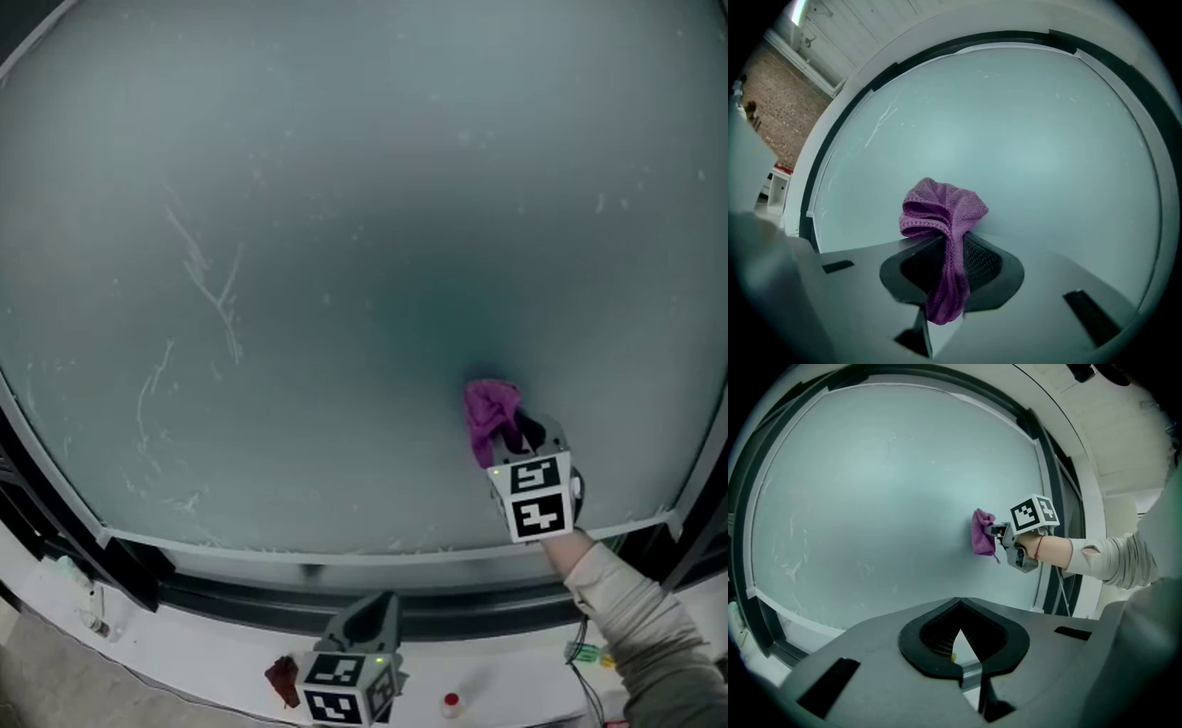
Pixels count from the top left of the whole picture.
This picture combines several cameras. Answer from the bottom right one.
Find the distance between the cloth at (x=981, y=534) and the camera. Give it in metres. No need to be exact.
0.32 metres
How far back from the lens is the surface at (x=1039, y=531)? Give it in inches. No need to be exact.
8 inches
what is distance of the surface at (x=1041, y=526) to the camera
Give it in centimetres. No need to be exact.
16 centimetres
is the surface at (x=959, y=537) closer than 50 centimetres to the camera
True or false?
true
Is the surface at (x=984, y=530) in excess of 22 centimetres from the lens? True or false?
true
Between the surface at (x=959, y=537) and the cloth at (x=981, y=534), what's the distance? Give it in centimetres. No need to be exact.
7 centimetres
